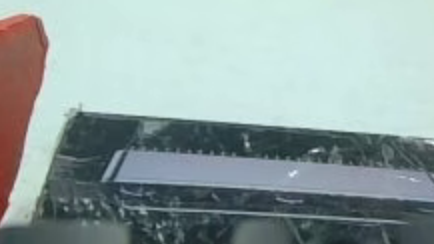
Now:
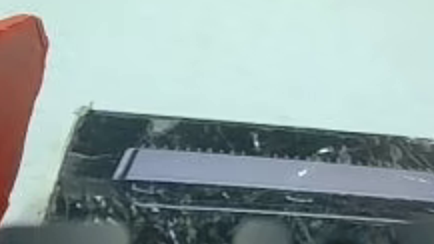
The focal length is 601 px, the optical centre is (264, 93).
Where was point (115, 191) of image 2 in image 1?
[103, 193]
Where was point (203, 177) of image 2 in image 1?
[192, 178]
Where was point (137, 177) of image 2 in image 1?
[125, 179]
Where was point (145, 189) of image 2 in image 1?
[133, 191]
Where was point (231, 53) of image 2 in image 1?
[225, 52]
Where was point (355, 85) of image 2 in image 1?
[349, 83]
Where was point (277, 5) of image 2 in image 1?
[271, 4]
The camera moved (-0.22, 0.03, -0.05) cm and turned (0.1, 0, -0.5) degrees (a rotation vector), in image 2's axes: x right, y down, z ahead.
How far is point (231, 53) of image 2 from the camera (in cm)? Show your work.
Same point in image 1: (225, 52)
Lens distortion: small
Without the rotation = (225, 52) rotated by (-0.1, 0, 0.5) degrees = (225, 53)
Disparity in x = 225 - 231 = -6 px, too small to triangulate
Depth by eye ~ 25.7 cm
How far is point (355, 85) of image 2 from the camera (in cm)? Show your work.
Same point in image 1: (349, 83)
Lens distortion: small
Without the rotation = (349, 83) rotated by (-0.1, 0, 0.5) degrees = (349, 85)
Disparity in x = 349 - 355 = -6 px, too small to triangulate
Depth by eye ~ 24.9 cm
